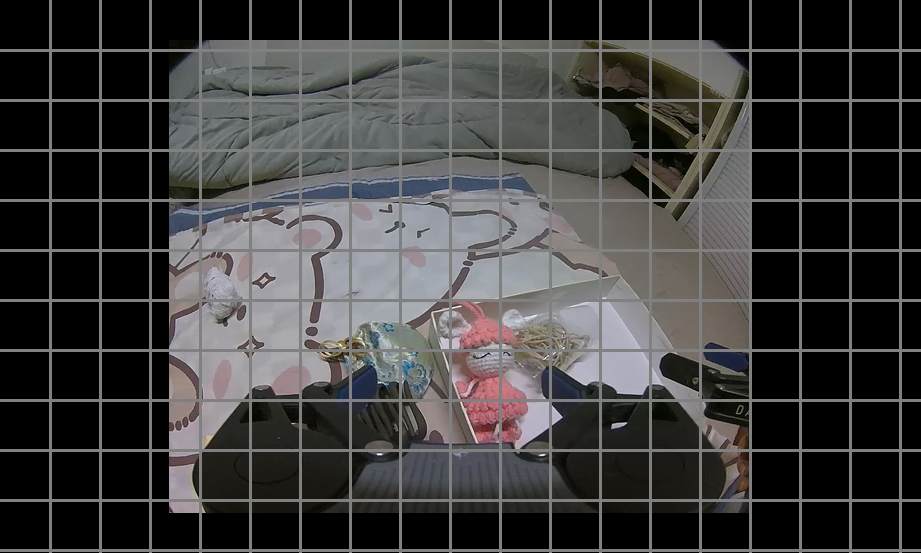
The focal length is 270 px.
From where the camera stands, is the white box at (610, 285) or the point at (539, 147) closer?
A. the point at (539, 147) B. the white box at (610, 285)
B.
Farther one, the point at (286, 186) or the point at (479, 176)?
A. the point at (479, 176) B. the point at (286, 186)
A.
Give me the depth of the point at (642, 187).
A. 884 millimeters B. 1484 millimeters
A.
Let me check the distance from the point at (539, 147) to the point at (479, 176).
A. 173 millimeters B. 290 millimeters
B.
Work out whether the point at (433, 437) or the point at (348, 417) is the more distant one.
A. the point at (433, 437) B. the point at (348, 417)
A.
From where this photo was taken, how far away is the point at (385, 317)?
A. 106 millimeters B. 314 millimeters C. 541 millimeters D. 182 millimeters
B.
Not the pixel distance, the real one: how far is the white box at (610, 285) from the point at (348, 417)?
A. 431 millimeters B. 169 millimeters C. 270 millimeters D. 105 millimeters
A.
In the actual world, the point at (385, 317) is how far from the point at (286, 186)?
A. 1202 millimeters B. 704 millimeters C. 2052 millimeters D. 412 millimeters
D.
